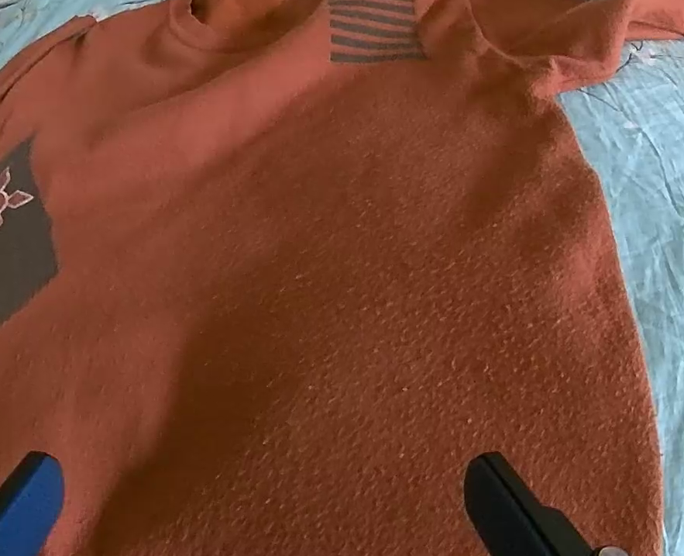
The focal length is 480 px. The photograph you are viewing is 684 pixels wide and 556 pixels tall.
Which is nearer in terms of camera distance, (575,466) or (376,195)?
(575,466)

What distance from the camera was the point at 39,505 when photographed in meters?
0.078

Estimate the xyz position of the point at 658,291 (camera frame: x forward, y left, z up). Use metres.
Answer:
(0.210, -0.169, -0.003)

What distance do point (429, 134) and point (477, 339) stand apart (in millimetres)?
132

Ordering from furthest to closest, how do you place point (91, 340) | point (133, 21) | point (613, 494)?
point (133, 21) → point (91, 340) → point (613, 494)

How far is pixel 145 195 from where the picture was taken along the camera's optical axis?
256 millimetres

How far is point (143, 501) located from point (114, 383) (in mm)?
59

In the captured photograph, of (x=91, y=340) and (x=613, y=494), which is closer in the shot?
(x=613, y=494)

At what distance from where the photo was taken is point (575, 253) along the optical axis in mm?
206

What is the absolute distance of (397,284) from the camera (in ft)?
0.687

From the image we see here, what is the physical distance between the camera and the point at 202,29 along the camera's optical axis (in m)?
0.387

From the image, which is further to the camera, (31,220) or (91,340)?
(31,220)

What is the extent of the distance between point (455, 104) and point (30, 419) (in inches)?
11.73

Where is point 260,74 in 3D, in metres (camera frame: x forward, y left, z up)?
(0.310, 0.052, 0.144)

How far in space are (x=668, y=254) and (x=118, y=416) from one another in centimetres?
29.8

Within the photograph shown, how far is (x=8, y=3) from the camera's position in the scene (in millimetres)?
542

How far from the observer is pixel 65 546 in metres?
0.150

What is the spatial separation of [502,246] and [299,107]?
0.169 meters

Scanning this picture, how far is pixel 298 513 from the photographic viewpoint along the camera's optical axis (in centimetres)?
15.6

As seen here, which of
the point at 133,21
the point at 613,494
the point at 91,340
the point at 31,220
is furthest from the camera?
the point at 133,21

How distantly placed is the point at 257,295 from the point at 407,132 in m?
0.133

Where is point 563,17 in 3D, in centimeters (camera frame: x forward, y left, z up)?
(31.0, -18.5, 20.9)

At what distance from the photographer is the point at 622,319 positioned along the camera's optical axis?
0.614 feet
